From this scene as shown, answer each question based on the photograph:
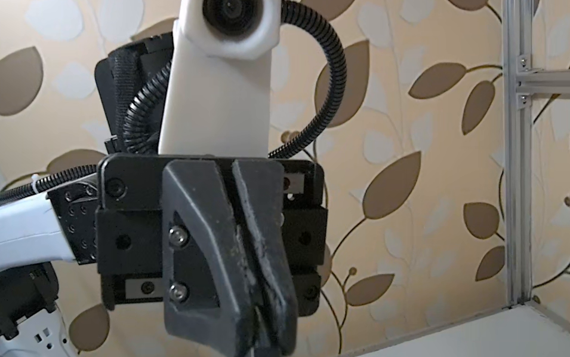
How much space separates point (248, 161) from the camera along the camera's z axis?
16.4 centimetres

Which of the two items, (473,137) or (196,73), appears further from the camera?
(473,137)

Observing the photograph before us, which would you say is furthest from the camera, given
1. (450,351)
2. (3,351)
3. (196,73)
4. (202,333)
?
(450,351)

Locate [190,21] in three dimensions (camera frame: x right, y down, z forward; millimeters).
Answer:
(-35, -53, 149)

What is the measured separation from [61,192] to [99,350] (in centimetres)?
57.8

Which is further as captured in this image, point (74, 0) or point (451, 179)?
point (451, 179)

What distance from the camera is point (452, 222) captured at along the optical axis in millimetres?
846

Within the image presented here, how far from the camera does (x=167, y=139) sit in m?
0.17

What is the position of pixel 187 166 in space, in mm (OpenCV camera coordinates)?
(-38, -4, 154)

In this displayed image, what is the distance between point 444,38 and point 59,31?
0.66 meters

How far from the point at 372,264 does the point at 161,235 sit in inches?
27.97

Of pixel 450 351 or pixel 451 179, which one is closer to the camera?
pixel 450 351

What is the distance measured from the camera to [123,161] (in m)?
0.16

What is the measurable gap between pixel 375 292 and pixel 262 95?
2.432 feet

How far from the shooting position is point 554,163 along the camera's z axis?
765 millimetres

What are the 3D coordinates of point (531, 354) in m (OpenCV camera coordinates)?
(0.427, 0.290, 0.703)

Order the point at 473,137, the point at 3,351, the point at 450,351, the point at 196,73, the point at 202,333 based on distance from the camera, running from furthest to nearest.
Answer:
the point at 473,137 > the point at 450,351 > the point at 3,351 > the point at 196,73 > the point at 202,333

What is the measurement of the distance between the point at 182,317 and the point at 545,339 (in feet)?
2.64

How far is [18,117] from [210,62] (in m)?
0.62

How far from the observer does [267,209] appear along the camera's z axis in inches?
5.43

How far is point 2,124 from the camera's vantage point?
0.63 m

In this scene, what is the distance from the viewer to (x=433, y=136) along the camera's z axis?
31.48 inches

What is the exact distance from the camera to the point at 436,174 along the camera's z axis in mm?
816
